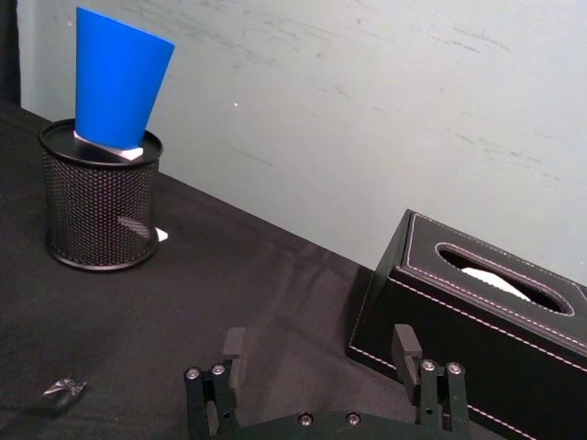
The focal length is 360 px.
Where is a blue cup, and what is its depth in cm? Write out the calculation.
Pixel: (123, 60)
Opposite edges: (86, 139), (126, 25)
Size in pixels = sqrt((126 - 86)^2 + (139 - 25)^2) = 121 px
True size: about 8.3 cm
Depth = focal length * true size / size in pixels = 360 * 8.3 / 121 = 24.7 cm
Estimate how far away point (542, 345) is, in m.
0.240
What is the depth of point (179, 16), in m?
0.680
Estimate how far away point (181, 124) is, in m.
0.767
